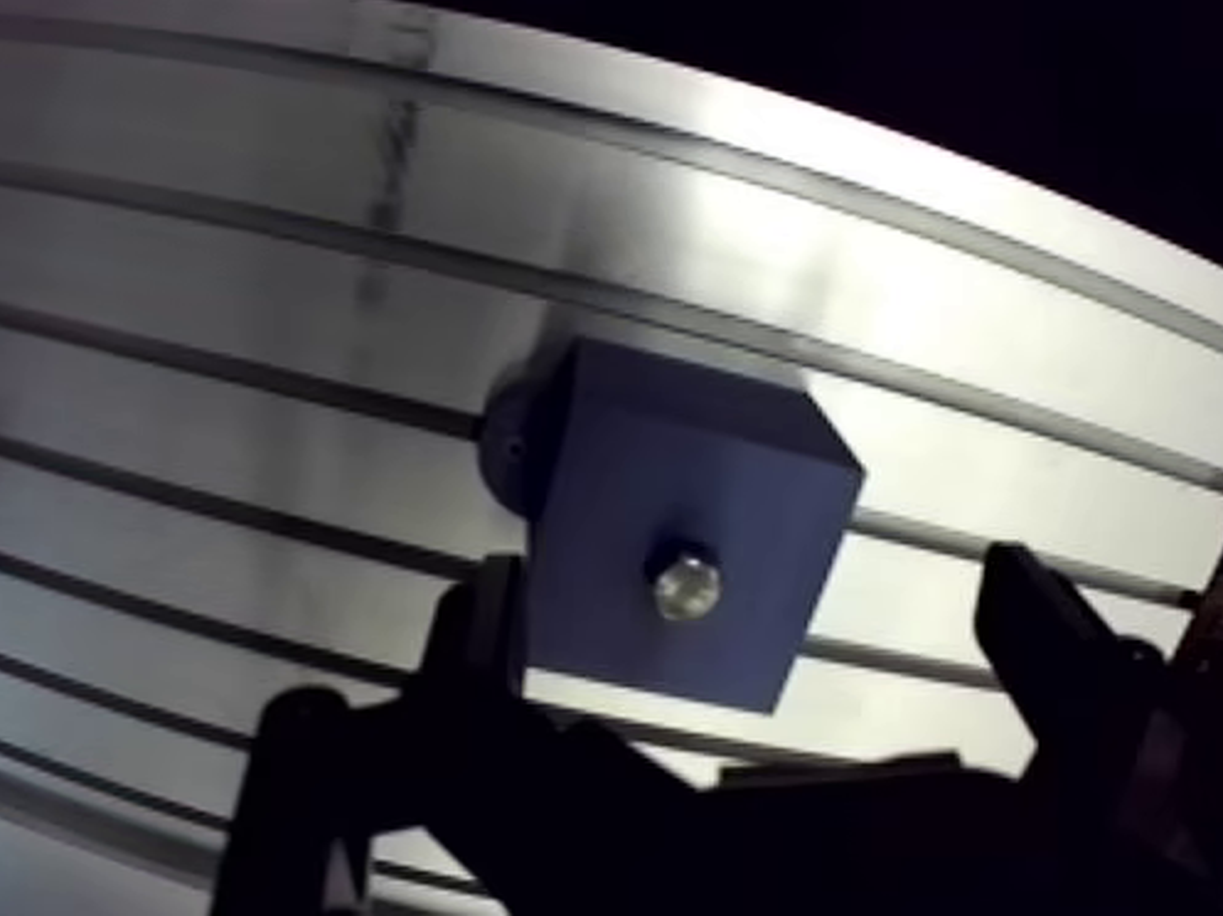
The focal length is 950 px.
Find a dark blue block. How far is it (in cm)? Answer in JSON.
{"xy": [702, 461], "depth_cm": 22.6}
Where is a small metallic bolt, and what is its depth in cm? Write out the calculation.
Pixel: (690, 579)
Edges: (653, 586), (719, 586)
Span in the image = 719 - 653 = 66 px
Actual span ≈ 1.7 cm
Depth = focal length · actual span / span in the image = 950 · 1.7 / 66 = 24.5 cm
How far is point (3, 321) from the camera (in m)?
0.288
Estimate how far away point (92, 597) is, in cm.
32.4
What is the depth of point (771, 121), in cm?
26.3
